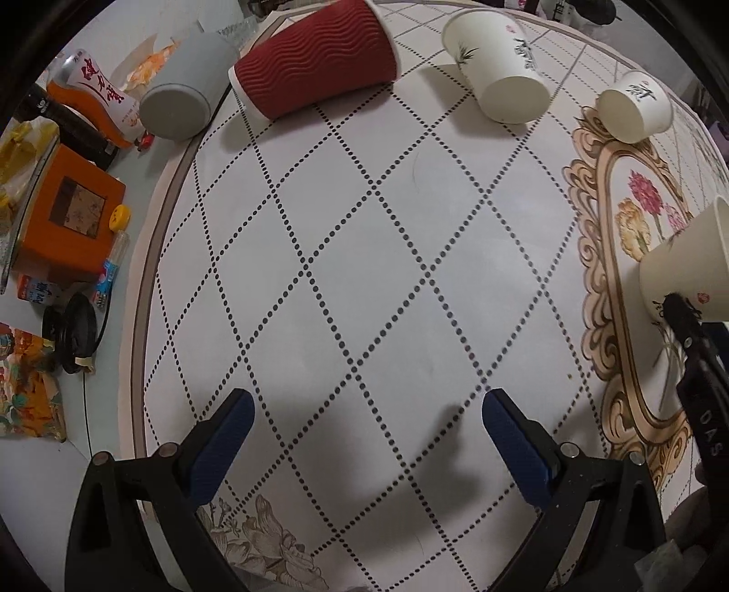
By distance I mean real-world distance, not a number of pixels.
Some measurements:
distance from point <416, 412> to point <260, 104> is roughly 23 centimetres
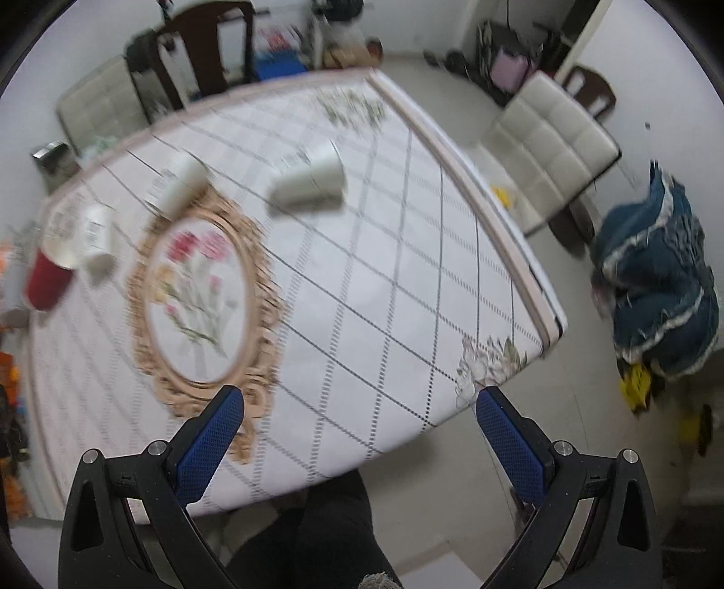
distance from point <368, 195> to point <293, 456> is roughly 35 centimetres
